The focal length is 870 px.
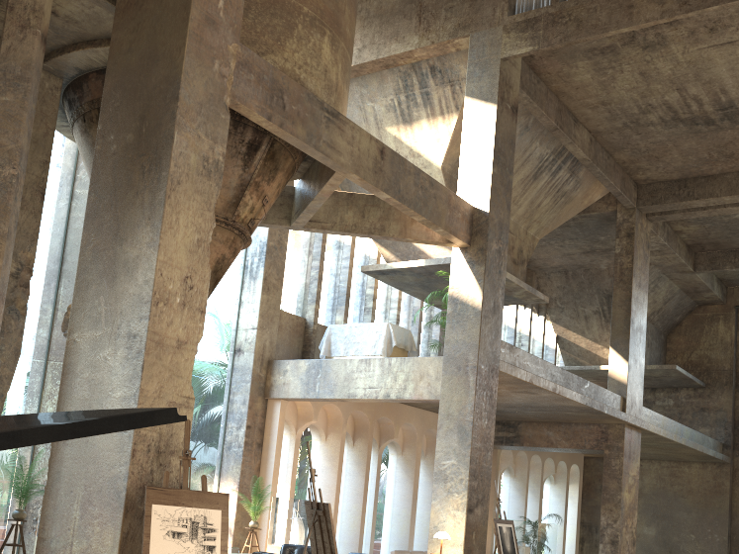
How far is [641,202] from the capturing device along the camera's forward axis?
66.3ft

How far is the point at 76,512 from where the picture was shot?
23.3 ft

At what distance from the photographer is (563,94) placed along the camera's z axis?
653 inches

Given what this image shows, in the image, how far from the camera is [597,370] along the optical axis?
25.9m

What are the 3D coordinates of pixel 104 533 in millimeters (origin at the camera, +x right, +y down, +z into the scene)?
(-2156, 2080, 6846)

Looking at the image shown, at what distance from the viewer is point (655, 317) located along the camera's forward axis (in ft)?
87.7

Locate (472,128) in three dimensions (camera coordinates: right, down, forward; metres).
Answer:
(1.65, -2.36, 14.36)

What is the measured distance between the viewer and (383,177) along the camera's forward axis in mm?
11856

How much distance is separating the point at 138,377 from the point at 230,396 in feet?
29.3

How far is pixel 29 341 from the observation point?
1773 inches

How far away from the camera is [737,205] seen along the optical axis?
1963 cm

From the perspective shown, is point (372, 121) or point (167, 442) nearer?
point (167, 442)

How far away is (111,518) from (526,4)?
11.2 metres

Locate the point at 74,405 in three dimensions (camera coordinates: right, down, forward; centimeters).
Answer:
(-258, 112, 747)

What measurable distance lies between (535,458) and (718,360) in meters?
6.86

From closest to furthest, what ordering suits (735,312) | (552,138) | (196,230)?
(196,230)
(552,138)
(735,312)

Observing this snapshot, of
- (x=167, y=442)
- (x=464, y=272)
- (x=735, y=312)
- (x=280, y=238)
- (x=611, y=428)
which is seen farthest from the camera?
(x=735, y=312)

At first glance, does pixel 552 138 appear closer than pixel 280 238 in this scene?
No

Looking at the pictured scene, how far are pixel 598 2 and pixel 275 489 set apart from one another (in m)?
9.62

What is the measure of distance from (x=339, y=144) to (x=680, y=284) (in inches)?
694

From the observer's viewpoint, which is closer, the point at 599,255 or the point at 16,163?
the point at 16,163

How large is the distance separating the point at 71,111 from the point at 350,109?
22.3 ft

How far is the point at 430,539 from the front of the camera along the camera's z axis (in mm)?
12755
